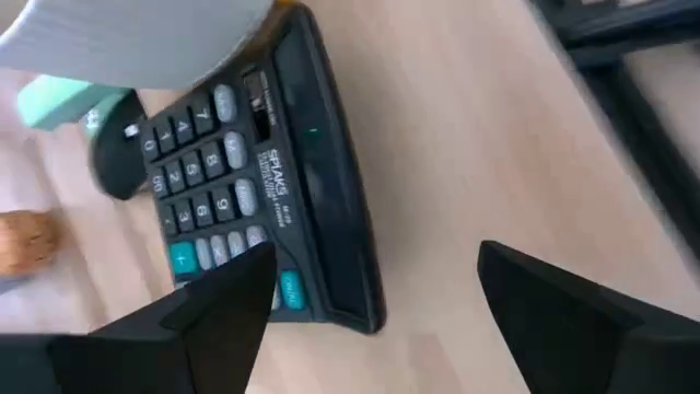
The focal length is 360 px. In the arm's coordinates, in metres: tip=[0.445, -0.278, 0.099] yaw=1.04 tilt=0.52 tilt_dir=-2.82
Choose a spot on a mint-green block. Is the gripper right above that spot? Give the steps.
Mint-green block: pixel (57, 99)
Where the gripper would land: (418, 237)
Offset right in the image ≈ -0.253 m
Offset up in the image ≈ 0.085 m
Image right, in the arm's axes = (cos(yaw), sin(yaw)) = (cos(1.04), sin(1.04)) = (0.506, 0.862)
Image up, in the arm's axes = (-sin(yaw), cos(yaw)) = (-0.862, 0.506)
Move = offset right × image right + offset up × image up = -0.253 × (0.506, 0.862) + 0.085 × (-0.862, 0.506) = (-0.201, -0.175) m
Goal = tip + move = (0.445, -0.278) + (-0.201, -0.175) = (0.244, -0.453) m
Length of the move = √((-0.201)² + (-0.175)²) = 0.267 m
Lined up (within 0.02 m)? 0.267 ≥ 0.02, so no
